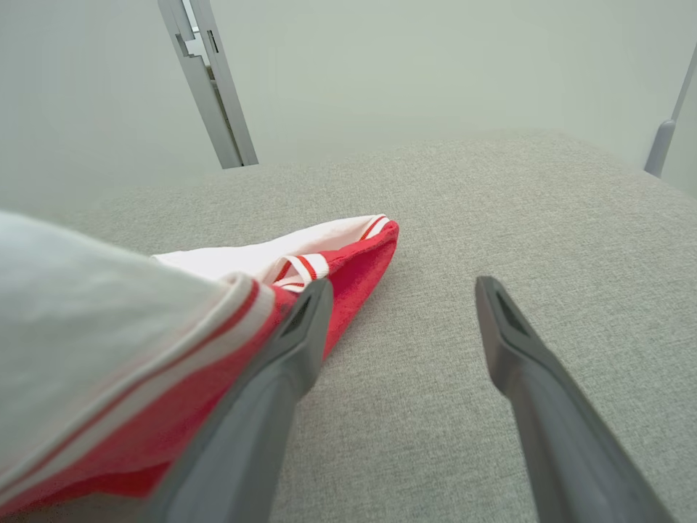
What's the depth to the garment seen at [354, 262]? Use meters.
0.22
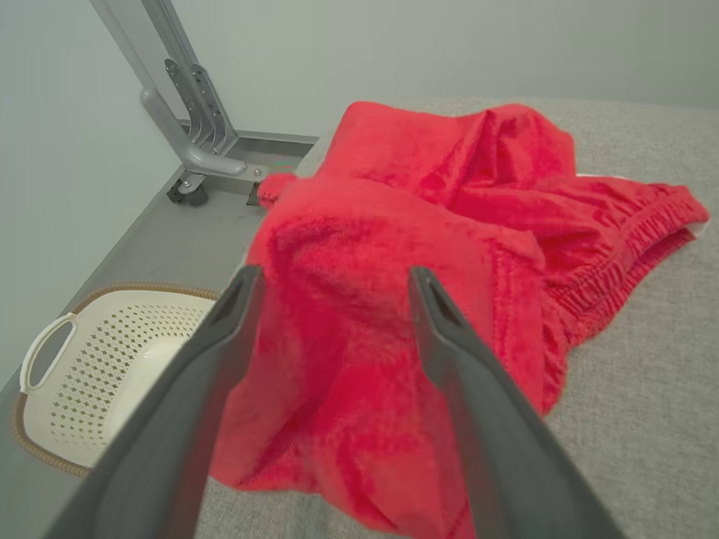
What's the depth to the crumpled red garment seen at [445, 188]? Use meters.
0.20
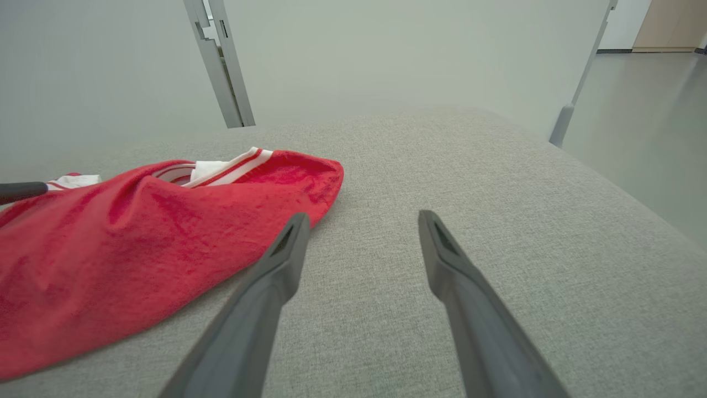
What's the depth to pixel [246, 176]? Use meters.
0.22
